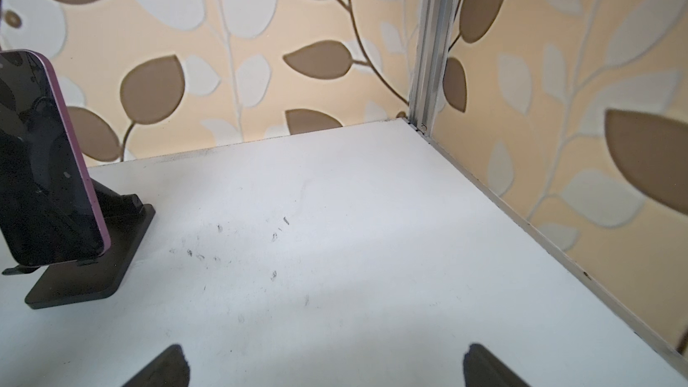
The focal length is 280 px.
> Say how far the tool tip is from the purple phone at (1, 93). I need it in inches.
10.8 in
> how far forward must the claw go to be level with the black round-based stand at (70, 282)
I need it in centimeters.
12.8 cm
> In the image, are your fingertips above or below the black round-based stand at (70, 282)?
below
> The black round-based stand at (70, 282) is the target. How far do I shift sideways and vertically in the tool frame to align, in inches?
8.7 in left / 3.3 in down
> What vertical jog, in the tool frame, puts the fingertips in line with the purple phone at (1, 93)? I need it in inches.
2.4 in up
